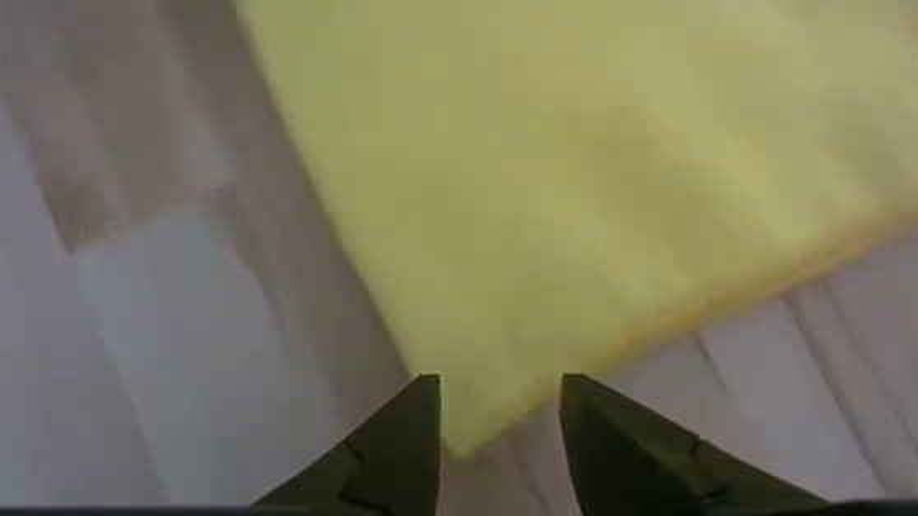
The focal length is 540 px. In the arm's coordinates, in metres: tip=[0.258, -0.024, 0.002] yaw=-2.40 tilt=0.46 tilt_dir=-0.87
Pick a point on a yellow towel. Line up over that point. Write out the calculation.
Yellow towel: at (597, 164)
Spot straight below the gripper: (491, 385)
Offset right in the image ≈ 0.027 m
Offset up in the image ≈ 0.055 m
Image right, in the arm's axes = (cos(yaw), sin(yaw)) = (cos(-2.40), sin(-2.40)) = (-0.737, -0.675)
Image up, in the arm's axes = (-sin(yaw), cos(yaw)) = (0.675, -0.737)
Move = offset right × image right + offset up × image up = 0.027 × (-0.737, -0.675) + 0.055 × (0.675, -0.737) = (0.017, -0.059) m
Goal = tip + move = (0.258, -0.024) + (0.017, -0.059) = (0.275, -0.083) m
Distance to move = √(0.017² + (-0.059)²) = 0.061 m
Lined up before moving (within 0.02 m)? 0.061 ≥ 0.02, so no
